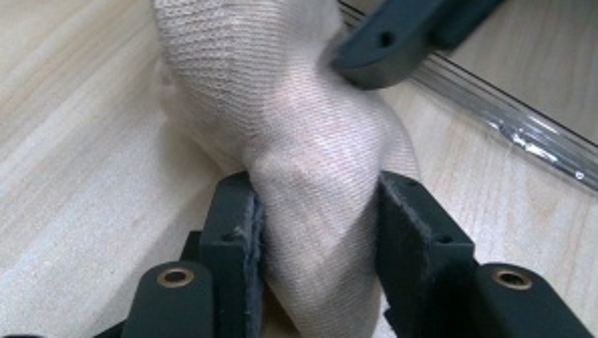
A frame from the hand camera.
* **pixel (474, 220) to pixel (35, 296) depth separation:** 3.9 cm
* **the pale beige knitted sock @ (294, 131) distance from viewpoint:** 8.0 cm
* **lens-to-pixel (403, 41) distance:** 8.4 cm
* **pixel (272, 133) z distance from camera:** 8.0 cm
